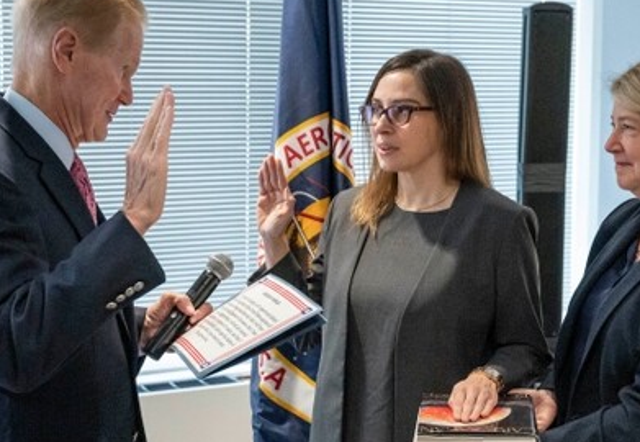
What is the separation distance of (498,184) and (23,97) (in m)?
3.13

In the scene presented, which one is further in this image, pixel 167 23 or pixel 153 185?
pixel 167 23

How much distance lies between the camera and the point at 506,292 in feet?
7.20

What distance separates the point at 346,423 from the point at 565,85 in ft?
4.62

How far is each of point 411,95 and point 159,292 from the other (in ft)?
5.95

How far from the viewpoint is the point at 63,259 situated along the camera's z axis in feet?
5.07

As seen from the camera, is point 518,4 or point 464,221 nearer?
point 464,221

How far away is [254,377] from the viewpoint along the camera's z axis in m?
3.16

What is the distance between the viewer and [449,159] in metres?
2.30

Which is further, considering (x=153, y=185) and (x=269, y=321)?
(x=269, y=321)

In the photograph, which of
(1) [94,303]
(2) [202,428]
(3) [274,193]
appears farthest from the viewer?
(2) [202,428]

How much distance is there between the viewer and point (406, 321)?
2.18 metres

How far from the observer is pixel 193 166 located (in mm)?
3857

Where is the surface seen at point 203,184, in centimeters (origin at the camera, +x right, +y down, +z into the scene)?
(-41, -13, 388)

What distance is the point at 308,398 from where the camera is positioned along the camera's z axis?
3.03 metres

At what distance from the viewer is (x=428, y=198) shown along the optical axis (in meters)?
2.31

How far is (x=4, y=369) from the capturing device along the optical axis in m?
1.42

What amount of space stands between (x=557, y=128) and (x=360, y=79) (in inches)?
43.9

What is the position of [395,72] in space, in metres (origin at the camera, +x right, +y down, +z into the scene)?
(0.16, -0.31, 2.33)

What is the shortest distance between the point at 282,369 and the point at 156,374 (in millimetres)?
900

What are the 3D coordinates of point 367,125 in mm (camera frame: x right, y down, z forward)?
(105, -210, 2413)

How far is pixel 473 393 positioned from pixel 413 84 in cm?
71

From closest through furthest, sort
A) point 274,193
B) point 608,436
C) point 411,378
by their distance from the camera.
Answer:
point 608,436, point 411,378, point 274,193
